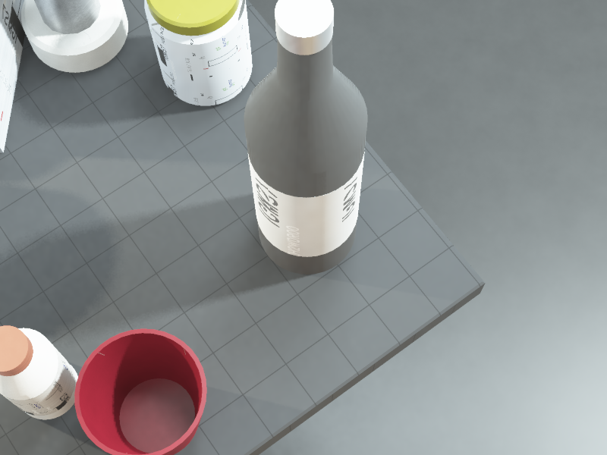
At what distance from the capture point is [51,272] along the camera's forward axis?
0.790 m

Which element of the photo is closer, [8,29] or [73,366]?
[73,366]

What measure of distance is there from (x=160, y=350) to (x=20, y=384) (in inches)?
3.83

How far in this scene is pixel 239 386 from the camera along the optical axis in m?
0.756

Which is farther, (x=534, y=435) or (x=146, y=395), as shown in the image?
(x=534, y=435)

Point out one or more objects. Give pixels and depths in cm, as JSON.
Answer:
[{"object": "bottle", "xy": [35, 374], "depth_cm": 66.9}]

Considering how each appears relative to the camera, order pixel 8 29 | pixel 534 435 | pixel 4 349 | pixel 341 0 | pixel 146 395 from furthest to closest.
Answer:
pixel 341 0, pixel 534 435, pixel 8 29, pixel 146 395, pixel 4 349

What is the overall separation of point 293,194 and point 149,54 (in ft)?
0.909

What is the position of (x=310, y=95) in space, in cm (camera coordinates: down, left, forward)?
(-7.4, -0.4, 57.1)

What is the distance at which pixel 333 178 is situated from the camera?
2.070 ft

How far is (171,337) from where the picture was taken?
2.252ft

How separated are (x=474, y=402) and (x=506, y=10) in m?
0.717

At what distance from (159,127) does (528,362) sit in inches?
37.48

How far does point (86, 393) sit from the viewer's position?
2.246 feet

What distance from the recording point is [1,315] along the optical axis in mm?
778

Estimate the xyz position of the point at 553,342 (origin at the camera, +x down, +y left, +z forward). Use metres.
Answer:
(0.182, -0.395, 1.621)

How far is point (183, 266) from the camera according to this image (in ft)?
2.595

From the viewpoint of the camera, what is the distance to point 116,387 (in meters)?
0.730
